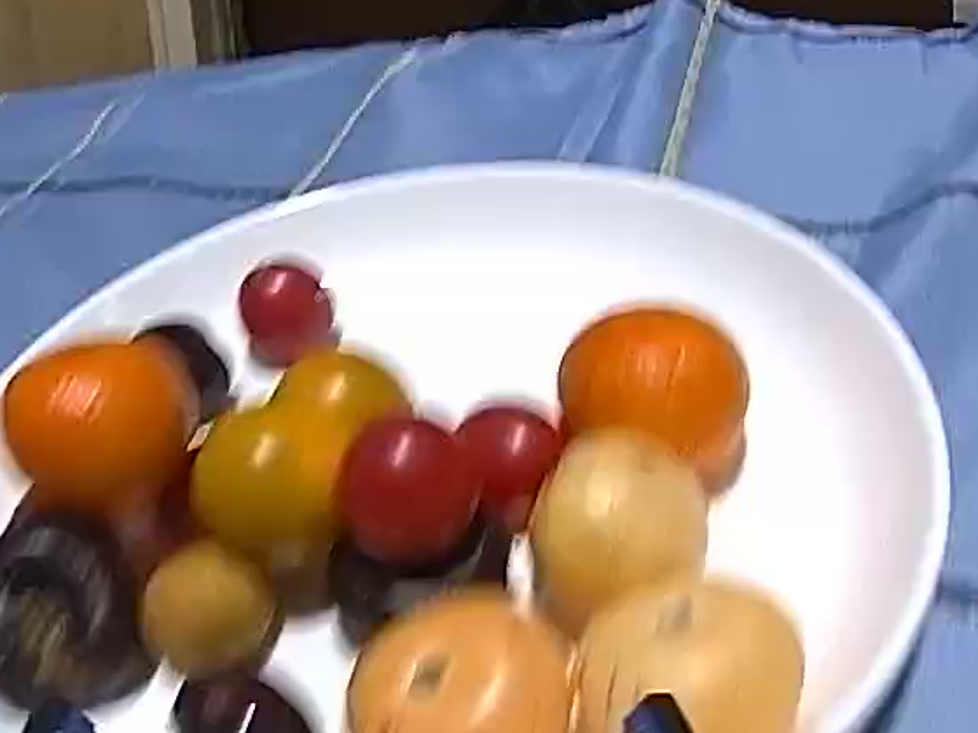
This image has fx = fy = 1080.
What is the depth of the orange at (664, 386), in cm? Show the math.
Real span ≈ 4.4 cm
Endpoints: (567, 351), (744, 415)
Span in pixels = √((744 − 567)² + (415 − 351)²) = 188 px
Depth = focal length × real span ÷ span in pixels = 1080 × 4.4 ÷ 188 = 25.3 cm
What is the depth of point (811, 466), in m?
0.243
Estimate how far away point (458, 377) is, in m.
0.310
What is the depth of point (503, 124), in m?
0.440
